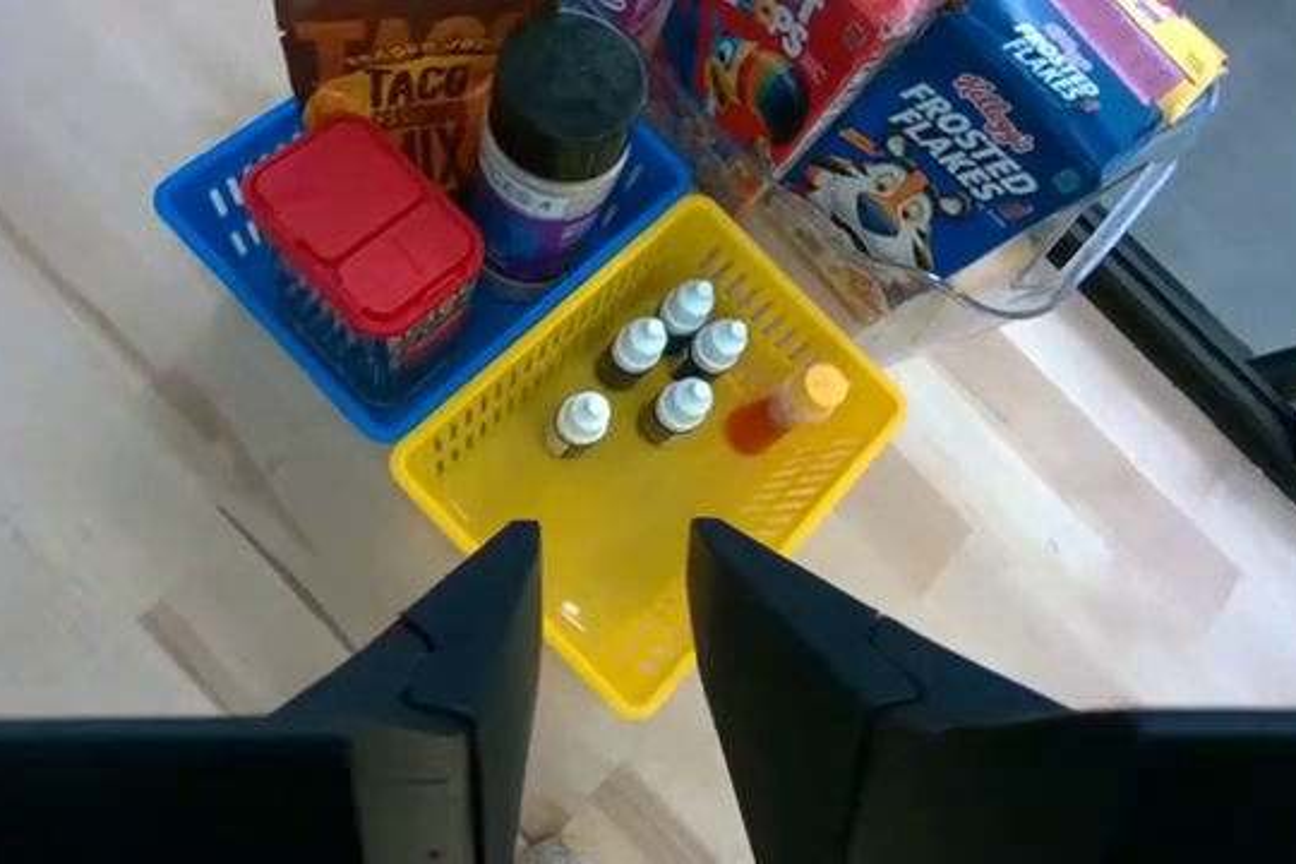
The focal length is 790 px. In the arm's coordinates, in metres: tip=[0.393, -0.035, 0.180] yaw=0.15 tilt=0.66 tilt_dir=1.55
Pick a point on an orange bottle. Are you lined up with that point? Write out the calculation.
Orange bottle: pixel (810, 394)
Spot straight below the gripper: (517, 622)
Error right in the image ≈ 0.092 m
Error up in the image ≈ 0.073 m
Image right, in the arm's axes = (cos(yaw), sin(yaw)) = (cos(0.15), sin(0.15)) = (0.989, 0.149)
Image up, in the arm's axes = (-sin(yaw), cos(yaw)) = (-0.149, 0.989)
Move = error right × image right + error up × image up = 0.092 × (0.989, 0.149) + 0.073 × (-0.149, 0.989) = (0.080, 0.086) m
Target = tip + move = (0.393, -0.035) + (0.080, 0.086) = (0.473, 0.051) m
Length of the move = √(0.080² + 0.086²) = 0.117 m
Lined up (within 0.02 m)? 0.117 ≥ 0.02, so no
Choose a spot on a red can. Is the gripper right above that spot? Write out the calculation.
Red can: pixel (373, 238)
Spot straight below the gripper: (517, 622)
Error right in the image ≈ -0.052 m
Error up in the image ≈ 0.104 m
Image right, in the arm's axes = (cos(yaw), sin(yaw)) = (cos(0.15), sin(0.15)) = (0.989, 0.149)
Image up, in the arm's axes = (-sin(yaw), cos(yaw)) = (-0.149, 0.989)
Move = error right × image right + error up × image up = -0.052 × (0.989, 0.149) + 0.104 × (-0.149, 0.989) = (-0.067, 0.095) m
Target = tip + move = (0.393, -0.035) + (-0.067, 0.095) = (0.326, 0.060) m
Length of the move = √((-0.067)² + 0.095²) = 0.116 m
Lined up (within 0.02 m)? 0.116 ≥ 0.02, so no
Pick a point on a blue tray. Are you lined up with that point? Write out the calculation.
Blue tray: pixel (202, 212)
Spot straight below the gripper: (517, 622)
Error right in the image ≈ -0.111 m
Error up in the image ≈ 0.127 m
Image right, in the arm's axes = (cos(yaw), sin(yaw)) = (cos(0.15), sin(0.15)) = (0.989, 0.149)
Image up, in the arm's axes = (-sin(yaw), cos(yaw)) = (-0.149, 0.989)
Move = error right × image right + error up × image up = -0.111 × (0.989, 0.149) + 0.127 × (-0.149, 0.989) = (-0.129, 0.109) m
Target = tip + move = (0.393, -0.035) + (-0.129, 0.109) = (0.264, 0.074) m
Length of the move = √((-0.129)² + 0.109²) = 0.169 m
Lined up (within 0.02 m)? 0.169 ≥ 0.02, so no
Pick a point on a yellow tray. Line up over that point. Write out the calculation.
Yellow tray: pixel (613, 500)
Spot straight below the gripper: (517, 622)
Error right in the image ≈ 0.036 m
Error up in the image ≈ 0.047 m
Image right, in the arm's axes = (cos(yaw), sin(yaw)) = (cos(0.15), sin(0.15)) = (0.989, 0.149)
Image up, in the arm's axes = (-sin(yaw), cos(yaw)) = (-0.149, 0.989)
Move = error right × image right + error up × image up = 0.036 × (0.989, 0.149) + 0.047 × (-0.149, 0.989) = (0.029, 0.052) m
Target = tip + move = (0.393, -0.035) + (0.029, 0.052) = (0.422, 0.017) m
Length of the move = √(0.029² + 0.052²) = 0.060 m
Lined up to begin with (within 0.02 m)? 0.060 ≥ 0.02, so no
